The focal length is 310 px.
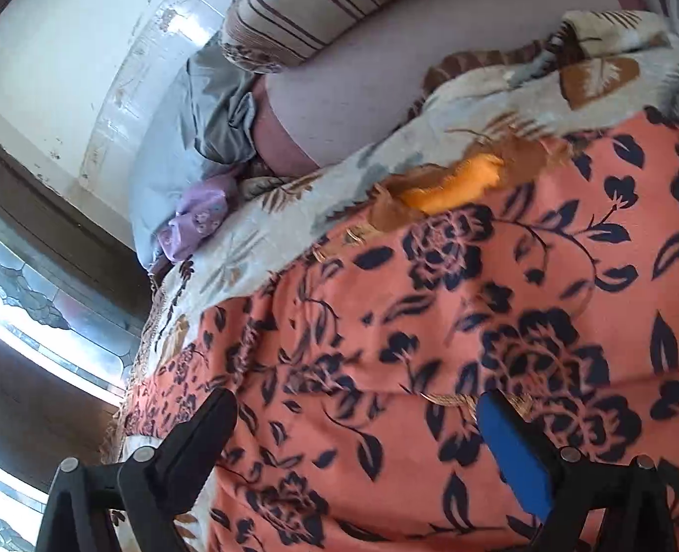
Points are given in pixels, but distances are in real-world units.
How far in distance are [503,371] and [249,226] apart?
46.1 cm

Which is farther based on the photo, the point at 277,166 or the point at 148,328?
the point at 148,328

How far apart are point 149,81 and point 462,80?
0.806 metres

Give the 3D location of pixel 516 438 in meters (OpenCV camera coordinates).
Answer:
(0.052, 0.047, 0.070)

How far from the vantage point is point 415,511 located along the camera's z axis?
11.9 cm

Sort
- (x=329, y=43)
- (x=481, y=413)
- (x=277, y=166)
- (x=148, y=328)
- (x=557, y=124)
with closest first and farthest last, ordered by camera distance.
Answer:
(x=481, y=413) → (x=557, y=124) → (x=329, y=43) → (x=277, y=166) → (x=148, y=328)

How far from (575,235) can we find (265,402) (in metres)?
0.262

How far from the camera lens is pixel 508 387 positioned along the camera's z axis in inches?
4.93

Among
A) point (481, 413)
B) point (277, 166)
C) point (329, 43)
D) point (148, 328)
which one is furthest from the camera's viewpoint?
point (148, 328)

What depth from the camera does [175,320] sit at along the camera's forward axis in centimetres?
52.5

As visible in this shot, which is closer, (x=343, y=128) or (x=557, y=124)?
(x=557, y=124)

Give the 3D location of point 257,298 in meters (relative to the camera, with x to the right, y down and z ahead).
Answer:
(-0.089, 0.023, 0.322)

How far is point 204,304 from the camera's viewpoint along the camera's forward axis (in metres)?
0.475

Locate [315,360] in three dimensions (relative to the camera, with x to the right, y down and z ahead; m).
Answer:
(-0.019, 0.064, 0.225)

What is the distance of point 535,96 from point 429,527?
1.264 feet

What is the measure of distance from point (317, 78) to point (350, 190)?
0.210 m

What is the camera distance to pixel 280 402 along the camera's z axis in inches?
8.96

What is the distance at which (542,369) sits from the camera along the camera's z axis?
12.0 cm

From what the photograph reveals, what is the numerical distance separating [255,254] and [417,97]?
329 millimetres

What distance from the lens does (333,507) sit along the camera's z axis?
0.146 meters

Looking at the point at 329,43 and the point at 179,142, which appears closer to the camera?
the point at 329,43

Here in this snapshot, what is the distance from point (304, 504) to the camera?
156 mm

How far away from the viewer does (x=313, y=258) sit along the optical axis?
0.304 m
